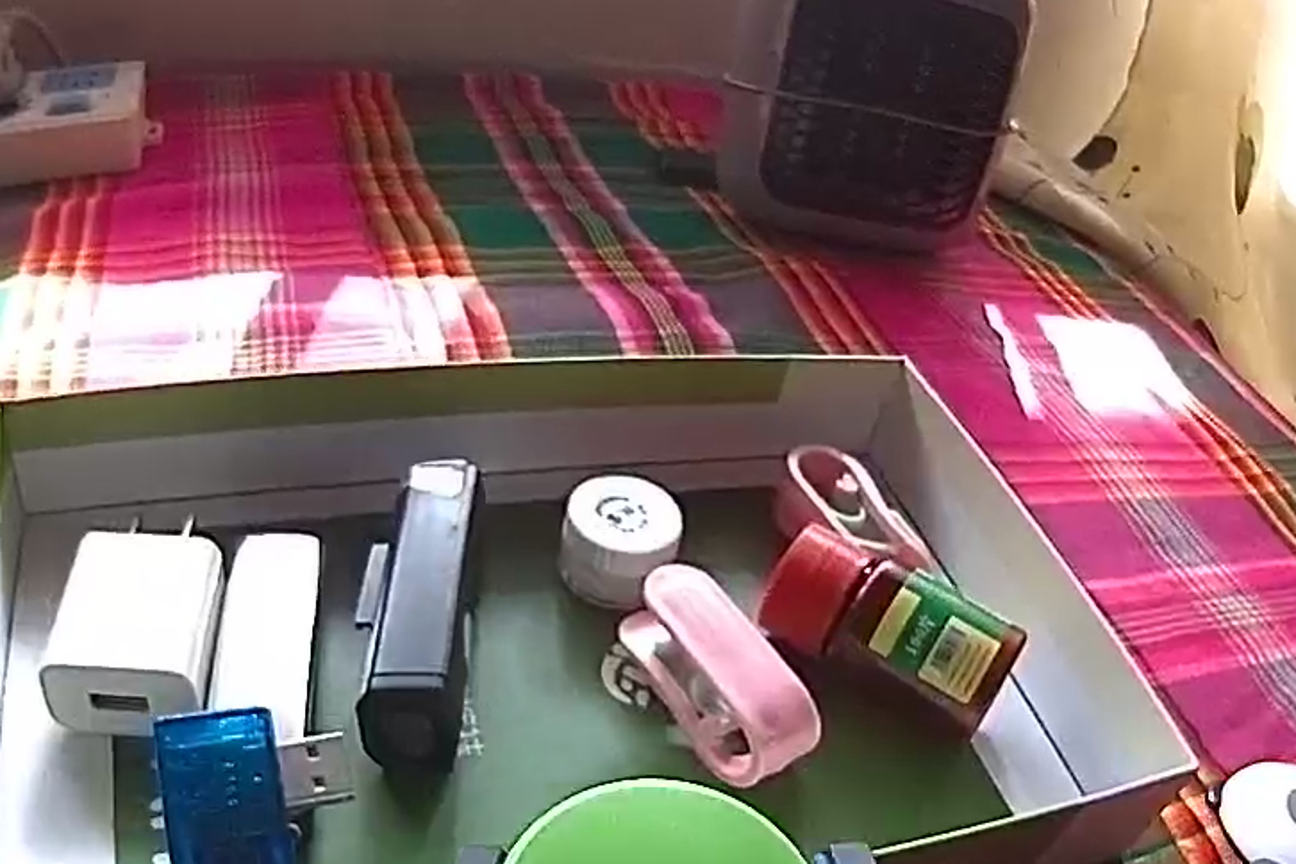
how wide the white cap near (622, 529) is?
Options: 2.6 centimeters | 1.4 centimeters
2.6 centimeters
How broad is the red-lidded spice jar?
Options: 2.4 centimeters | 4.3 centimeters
2.4 centimeters
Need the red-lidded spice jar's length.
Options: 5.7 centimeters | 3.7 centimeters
5.7 centimeters
